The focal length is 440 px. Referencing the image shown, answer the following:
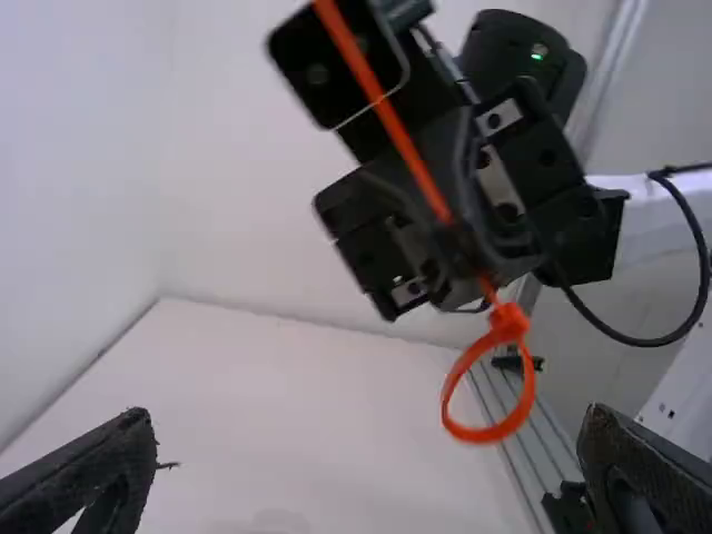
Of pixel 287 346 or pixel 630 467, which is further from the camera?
pixel 287 346

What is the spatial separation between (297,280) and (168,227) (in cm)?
29.3

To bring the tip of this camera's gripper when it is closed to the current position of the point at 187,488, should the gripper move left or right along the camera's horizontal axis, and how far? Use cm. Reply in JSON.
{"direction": "left", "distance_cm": 21.5}

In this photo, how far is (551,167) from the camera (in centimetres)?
17.5

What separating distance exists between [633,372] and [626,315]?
155 mm

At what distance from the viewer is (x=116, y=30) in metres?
0.62

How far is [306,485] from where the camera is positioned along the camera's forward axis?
0.56 meters

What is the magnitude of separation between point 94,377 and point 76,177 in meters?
0.30

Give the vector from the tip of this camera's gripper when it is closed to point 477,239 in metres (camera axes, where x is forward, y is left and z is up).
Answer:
(0.009, -0.026, 0.042)

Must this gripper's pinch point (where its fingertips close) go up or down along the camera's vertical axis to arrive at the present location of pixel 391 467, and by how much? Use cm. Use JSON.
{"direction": "down", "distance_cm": 24.8}

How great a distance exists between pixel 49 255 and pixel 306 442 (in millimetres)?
431

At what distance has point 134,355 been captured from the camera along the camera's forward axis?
74.1 centimetres

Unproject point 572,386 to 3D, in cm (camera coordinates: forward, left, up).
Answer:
(105.4, -50.5, -28.2)

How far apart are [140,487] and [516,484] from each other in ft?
2.17

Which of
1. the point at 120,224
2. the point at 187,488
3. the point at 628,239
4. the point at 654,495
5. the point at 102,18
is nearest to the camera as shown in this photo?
the point at 654,495

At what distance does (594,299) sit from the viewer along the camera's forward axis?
0.99 metres

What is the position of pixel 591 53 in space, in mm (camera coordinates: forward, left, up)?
(806, -423, 407)

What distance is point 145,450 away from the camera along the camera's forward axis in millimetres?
91

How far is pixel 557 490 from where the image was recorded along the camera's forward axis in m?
0.61

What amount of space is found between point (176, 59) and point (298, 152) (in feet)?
0.91

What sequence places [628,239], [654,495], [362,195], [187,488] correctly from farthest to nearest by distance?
[187,488] → [628,239] → [362,195] → [654,495]

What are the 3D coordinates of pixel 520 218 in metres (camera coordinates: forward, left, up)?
(0.163, -0.058, 0.020)

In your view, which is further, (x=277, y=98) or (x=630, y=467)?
(x=277, y=98)

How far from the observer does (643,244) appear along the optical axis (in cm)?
28.5

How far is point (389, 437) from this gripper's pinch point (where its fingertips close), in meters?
0.63

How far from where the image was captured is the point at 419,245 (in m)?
0.17

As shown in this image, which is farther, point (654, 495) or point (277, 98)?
point (277, 98)
